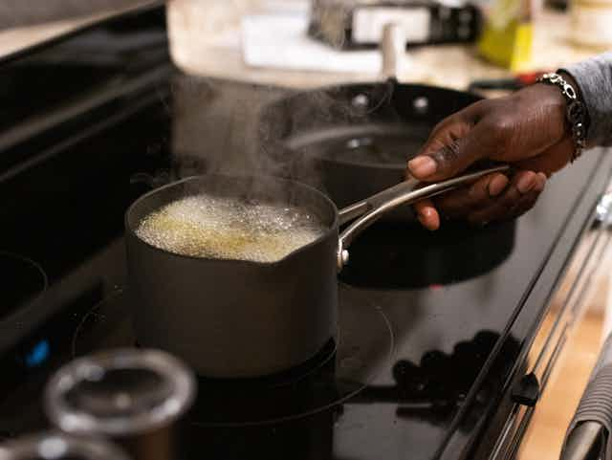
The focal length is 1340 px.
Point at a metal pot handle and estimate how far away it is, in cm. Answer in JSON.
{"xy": [391, 203], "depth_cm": 109.6}
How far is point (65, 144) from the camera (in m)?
1.36
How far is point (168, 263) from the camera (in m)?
0.90
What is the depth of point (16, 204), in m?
1.23
